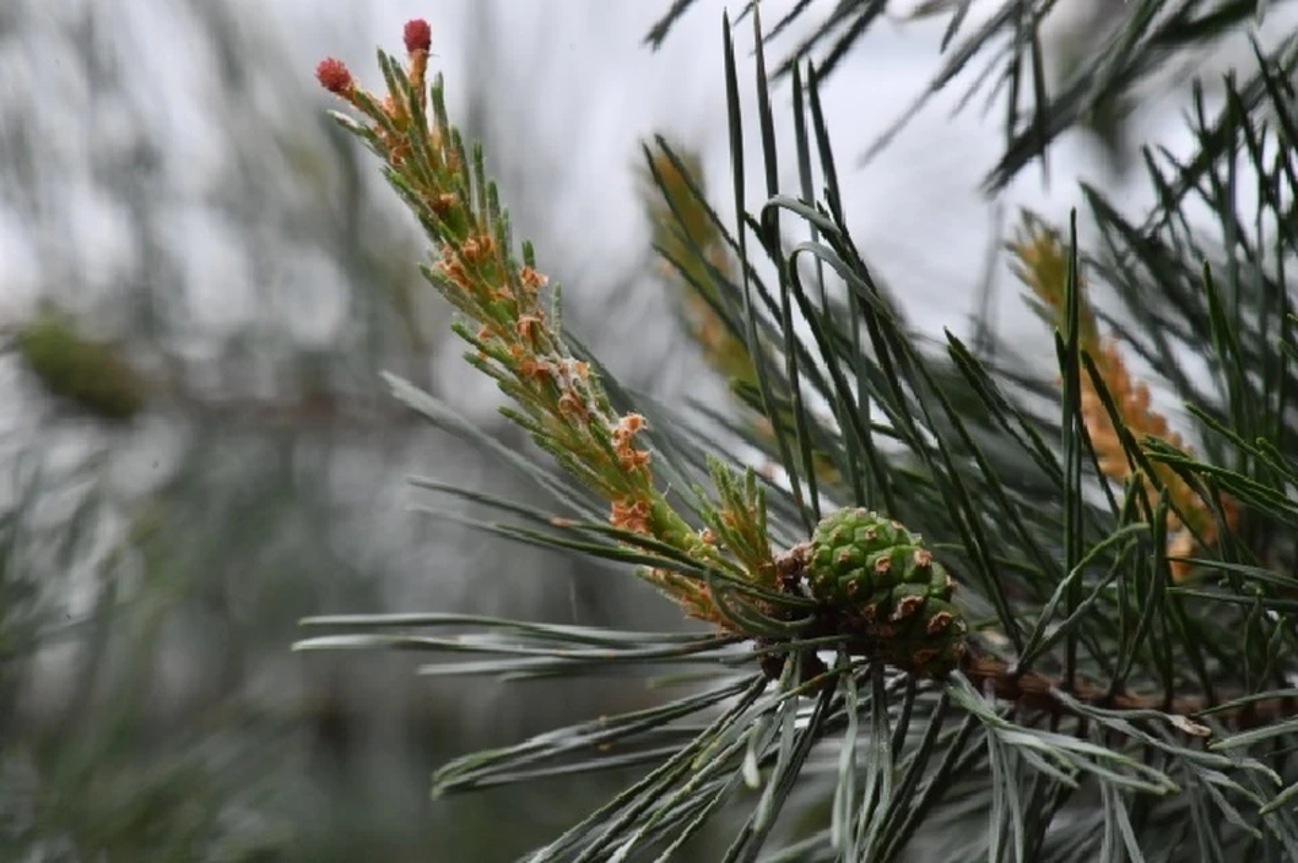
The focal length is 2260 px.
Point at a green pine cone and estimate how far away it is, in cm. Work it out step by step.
Location: (887, 589)
Edge pixels: (822, 520), (956, 662)
Span in the image = √((956 - 822)² + (662 - 520)²) = 195 px
Physical span ≈ 2.8 cm
Depth = focal length · physical span / span in the image = 2260 · 2.8 / 195 = 32.5 cm
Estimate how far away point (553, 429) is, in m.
0.326
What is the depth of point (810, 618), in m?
0.328
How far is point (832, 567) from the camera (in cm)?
32.4
